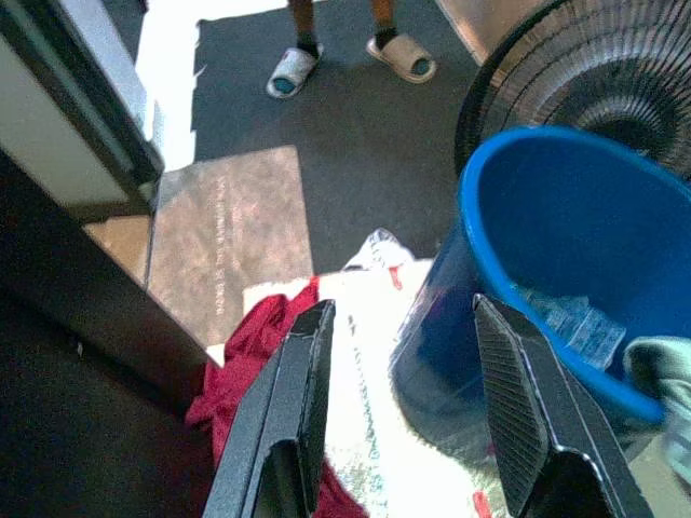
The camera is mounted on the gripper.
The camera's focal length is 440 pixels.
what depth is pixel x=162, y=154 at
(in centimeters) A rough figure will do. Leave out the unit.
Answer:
122
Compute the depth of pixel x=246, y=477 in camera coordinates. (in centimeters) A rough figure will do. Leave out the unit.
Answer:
6
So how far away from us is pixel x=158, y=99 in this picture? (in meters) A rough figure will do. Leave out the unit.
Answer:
1.27
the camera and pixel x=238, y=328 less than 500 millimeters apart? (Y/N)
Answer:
N
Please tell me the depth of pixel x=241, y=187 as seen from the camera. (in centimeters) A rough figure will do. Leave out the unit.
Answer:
113
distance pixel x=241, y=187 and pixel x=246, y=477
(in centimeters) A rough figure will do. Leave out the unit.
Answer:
112
